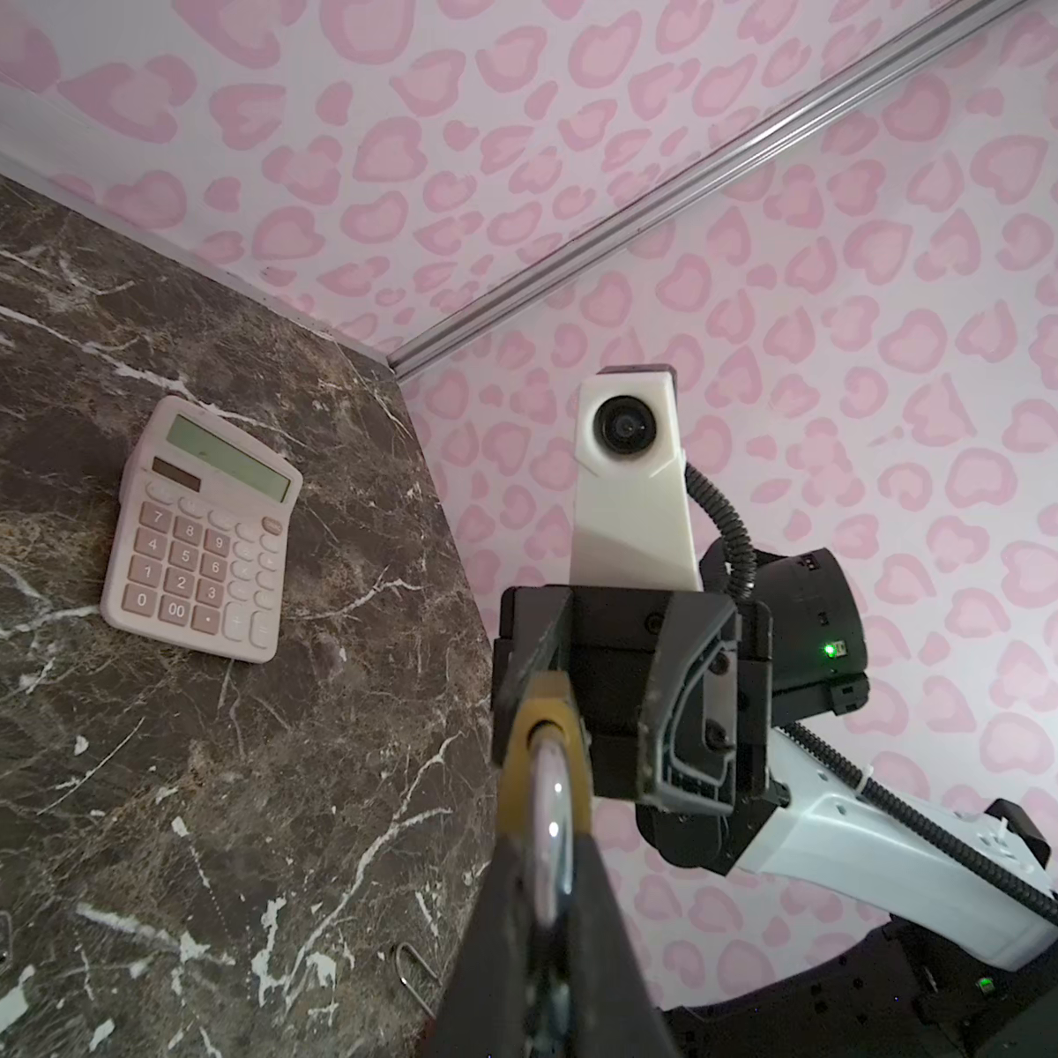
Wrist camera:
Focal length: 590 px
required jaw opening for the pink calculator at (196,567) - 11.5 cm
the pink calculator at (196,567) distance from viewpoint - 38.5 cm
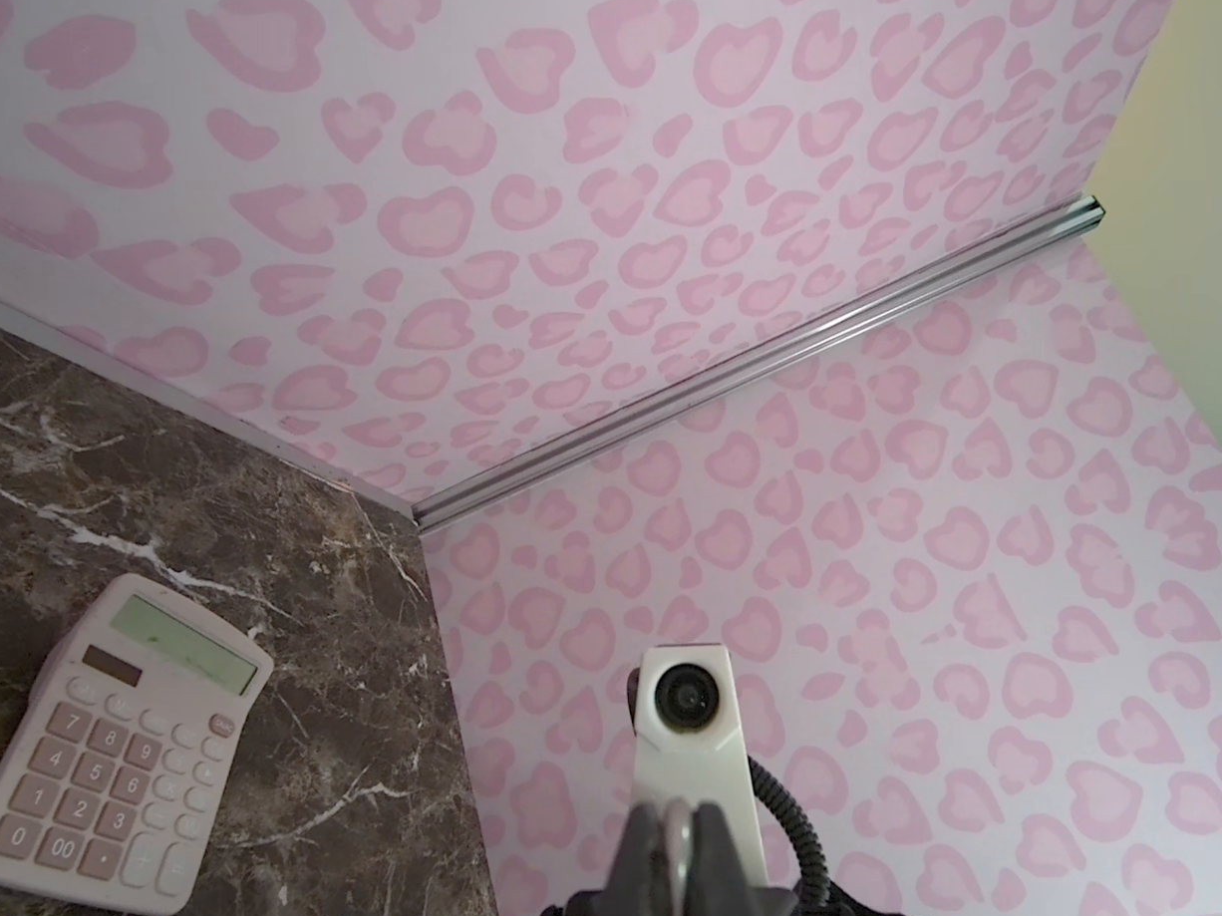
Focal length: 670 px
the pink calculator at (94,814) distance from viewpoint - 34.3 cm
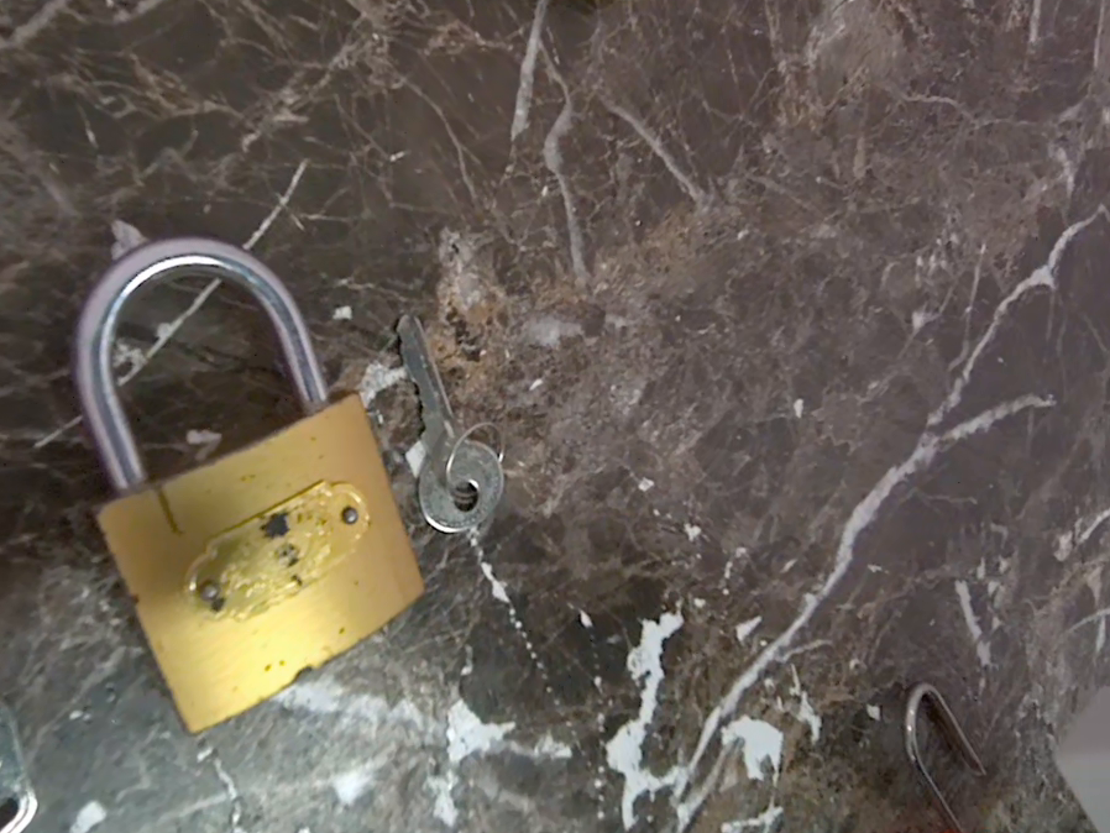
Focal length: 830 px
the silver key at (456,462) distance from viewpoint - 17.5 cm
